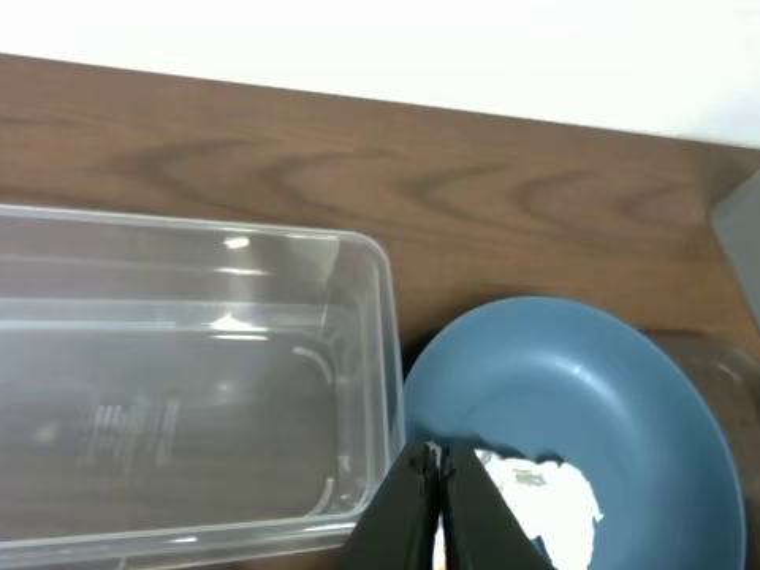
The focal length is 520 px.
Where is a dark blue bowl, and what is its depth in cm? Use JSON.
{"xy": [540, 382], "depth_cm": 33.6}
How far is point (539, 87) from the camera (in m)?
0.466
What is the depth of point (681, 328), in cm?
40.2
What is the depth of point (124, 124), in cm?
36.6
